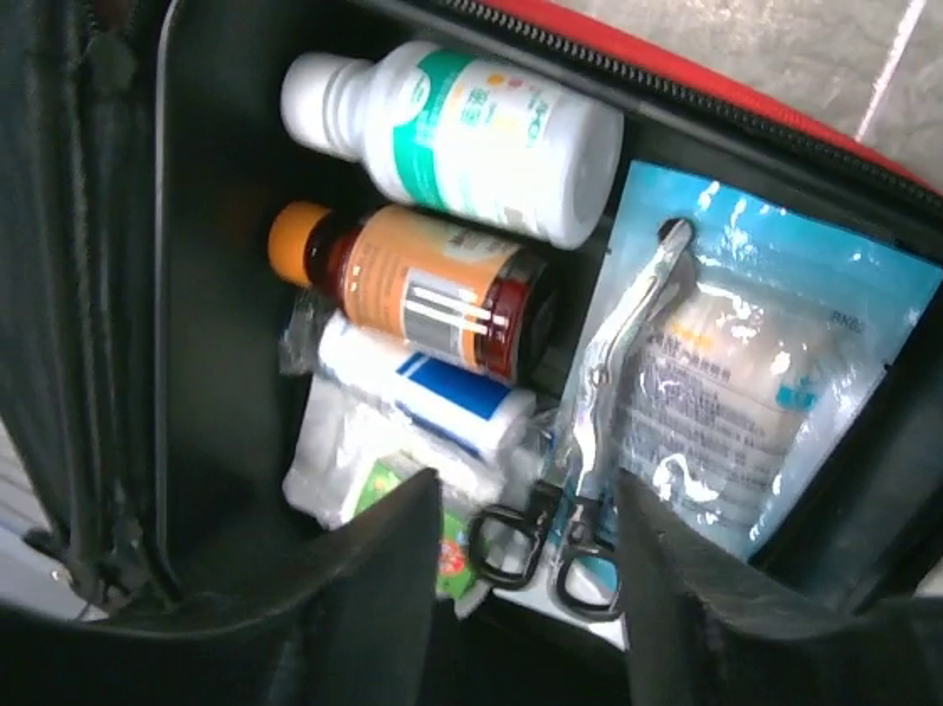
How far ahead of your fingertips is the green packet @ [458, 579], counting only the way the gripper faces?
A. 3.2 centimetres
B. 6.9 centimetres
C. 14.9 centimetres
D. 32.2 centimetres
A
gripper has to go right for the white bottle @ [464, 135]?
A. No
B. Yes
A
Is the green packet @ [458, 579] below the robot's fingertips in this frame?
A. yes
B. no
A
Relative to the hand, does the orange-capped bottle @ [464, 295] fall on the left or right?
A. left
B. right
A
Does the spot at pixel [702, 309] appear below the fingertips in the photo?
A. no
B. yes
A
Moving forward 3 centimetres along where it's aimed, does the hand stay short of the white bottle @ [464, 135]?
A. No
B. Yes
B
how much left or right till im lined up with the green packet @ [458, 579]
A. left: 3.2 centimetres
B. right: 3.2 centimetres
A
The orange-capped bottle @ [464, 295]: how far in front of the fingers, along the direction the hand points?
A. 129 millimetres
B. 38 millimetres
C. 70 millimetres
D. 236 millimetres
C
